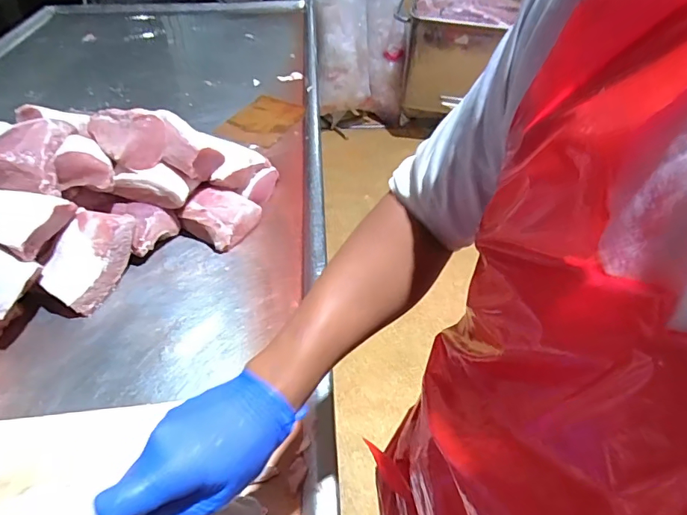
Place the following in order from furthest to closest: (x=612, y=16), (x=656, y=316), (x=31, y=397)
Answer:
1. (x=31, y=397)
2. (x=612, y=16)
3. (x=656, y=316)

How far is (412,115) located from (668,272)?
2818 mm

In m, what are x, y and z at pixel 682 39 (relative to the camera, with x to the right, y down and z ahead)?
(0.128, -0.082, 0.170)

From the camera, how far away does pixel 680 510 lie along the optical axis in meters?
0.144

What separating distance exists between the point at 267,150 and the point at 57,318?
599 millimetres

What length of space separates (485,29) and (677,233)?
8.731ft

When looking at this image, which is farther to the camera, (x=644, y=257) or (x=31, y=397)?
(x=31, y=397)

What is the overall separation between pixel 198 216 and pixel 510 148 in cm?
71.6

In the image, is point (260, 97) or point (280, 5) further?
point (280, 5)

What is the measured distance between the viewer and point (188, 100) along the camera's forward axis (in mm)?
1341

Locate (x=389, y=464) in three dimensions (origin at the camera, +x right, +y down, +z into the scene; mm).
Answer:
(38, 172, 374)

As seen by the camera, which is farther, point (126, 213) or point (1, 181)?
point (126, 213)

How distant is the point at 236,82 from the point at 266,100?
18.6 cm

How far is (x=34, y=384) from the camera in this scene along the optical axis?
0.667 metres

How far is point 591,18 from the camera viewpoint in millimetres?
196

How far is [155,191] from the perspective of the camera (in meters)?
0.840

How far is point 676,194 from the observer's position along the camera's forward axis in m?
0.165

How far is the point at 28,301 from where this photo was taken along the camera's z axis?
2.485ft

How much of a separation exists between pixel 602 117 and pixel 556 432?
13.9cm

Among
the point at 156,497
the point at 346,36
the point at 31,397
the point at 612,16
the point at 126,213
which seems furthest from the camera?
the point at 346,36

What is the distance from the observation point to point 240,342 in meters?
0.713

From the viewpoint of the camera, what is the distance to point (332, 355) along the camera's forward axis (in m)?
0.365

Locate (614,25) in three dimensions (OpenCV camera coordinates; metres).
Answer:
(0.115, -0.098, 0.190)
